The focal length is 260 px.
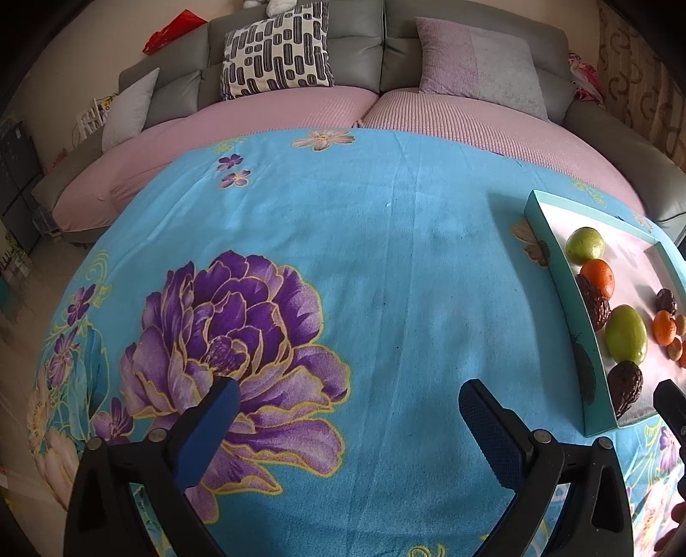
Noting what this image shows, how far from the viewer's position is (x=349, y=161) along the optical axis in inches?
10.90

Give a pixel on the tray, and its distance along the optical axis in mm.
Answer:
[570,317], 145 mm

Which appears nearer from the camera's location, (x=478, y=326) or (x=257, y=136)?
(x=478, y=326)

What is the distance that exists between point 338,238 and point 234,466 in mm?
175

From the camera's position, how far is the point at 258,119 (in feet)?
1.452

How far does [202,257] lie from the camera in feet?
0.652

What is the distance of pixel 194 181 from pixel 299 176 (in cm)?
15.3

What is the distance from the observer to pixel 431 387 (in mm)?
135

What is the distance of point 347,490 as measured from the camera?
10.6cm

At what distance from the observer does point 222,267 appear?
19.1 centimetres

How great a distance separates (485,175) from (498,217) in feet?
0.272

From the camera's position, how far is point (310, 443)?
0.399 ft

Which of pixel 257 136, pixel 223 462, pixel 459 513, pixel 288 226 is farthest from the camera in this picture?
pixel 257 136

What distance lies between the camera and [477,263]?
0.185m

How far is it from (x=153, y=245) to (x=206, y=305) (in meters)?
0.125

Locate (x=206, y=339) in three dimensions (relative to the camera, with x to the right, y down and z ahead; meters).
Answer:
(-0.094, 0.025, 0.157)

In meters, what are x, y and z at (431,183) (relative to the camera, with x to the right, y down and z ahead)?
(0.089, -0.126, 0.248)

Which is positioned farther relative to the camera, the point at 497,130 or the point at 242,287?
the point at 497,130
